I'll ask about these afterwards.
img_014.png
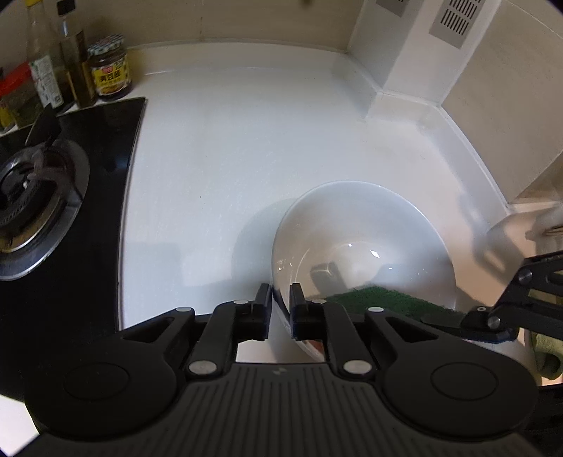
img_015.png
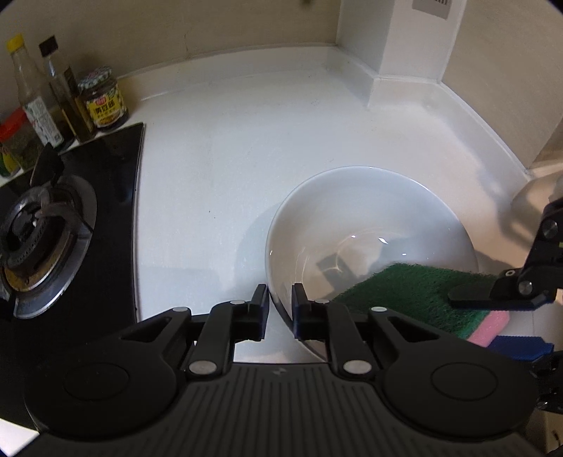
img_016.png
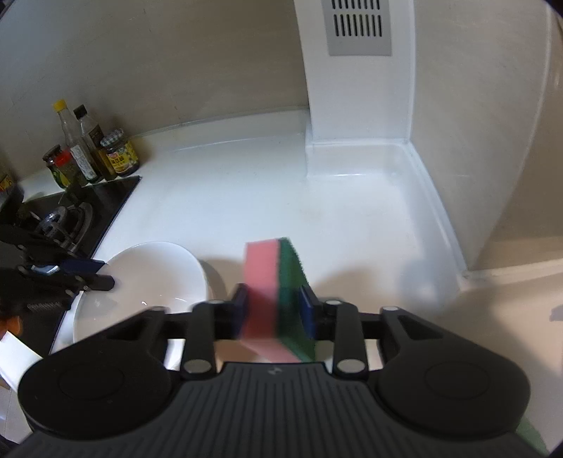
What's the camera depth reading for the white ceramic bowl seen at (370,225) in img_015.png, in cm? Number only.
21.2
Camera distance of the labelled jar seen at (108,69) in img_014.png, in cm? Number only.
27.0
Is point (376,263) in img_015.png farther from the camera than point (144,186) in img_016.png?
no
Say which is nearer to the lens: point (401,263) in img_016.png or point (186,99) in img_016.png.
point (401,263) in img_016.png
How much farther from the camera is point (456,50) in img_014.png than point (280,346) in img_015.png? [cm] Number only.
8.6
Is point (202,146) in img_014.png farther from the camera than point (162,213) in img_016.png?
no
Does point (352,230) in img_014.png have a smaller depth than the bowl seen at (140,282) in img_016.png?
yes
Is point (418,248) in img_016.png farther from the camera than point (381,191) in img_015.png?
yes
